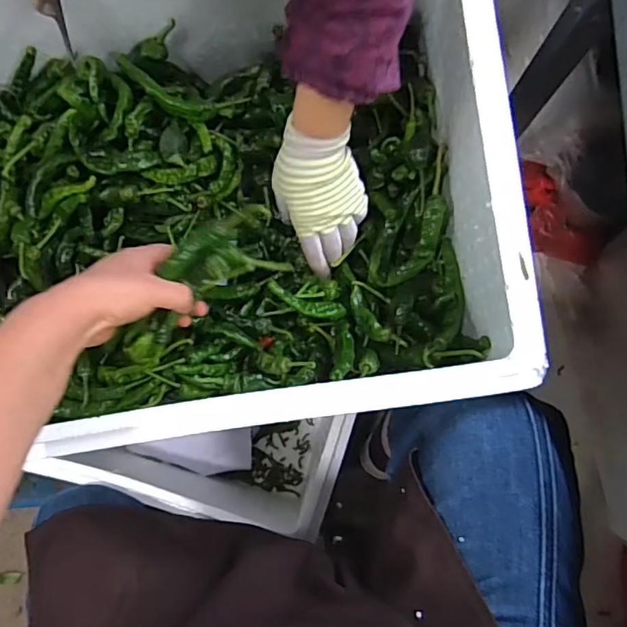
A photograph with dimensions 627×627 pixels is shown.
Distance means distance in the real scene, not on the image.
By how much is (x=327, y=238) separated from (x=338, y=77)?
0.168 metres

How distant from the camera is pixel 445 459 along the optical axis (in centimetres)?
46.2

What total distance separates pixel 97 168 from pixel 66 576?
438mm

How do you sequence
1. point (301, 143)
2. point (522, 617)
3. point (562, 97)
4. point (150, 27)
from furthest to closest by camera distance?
point (562, 97), point (150, 27), point (301, 143), point (522, 617)

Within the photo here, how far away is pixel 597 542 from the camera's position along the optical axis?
3.087ft

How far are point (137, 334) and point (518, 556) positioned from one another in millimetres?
379

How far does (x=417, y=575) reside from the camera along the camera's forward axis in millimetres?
421

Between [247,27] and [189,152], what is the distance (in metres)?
0.140

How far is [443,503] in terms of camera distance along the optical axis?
0.445 m

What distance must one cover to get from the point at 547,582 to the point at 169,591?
36.6 cm

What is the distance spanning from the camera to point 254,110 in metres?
0.636

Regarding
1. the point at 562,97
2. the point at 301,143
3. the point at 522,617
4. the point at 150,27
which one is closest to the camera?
the point at 522,617

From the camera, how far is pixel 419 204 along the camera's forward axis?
58.8 centimetres

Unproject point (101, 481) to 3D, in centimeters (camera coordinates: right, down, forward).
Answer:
(-28.7, 23.1, 68.1)

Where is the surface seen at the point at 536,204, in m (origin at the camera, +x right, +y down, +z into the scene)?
(0.367, -0.170, 0.935)

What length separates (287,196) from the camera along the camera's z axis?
556mm

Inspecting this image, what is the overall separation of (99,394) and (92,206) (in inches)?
8.19

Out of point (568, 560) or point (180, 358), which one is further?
point (180, 358)

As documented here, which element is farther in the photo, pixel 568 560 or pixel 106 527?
pixel 106 527

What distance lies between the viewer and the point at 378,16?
41.8 cm

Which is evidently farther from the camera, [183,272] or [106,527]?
[106,527]

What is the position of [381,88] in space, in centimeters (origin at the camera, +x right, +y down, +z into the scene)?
(5.6, -18.7, 48.9)

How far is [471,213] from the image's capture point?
527 millimetres
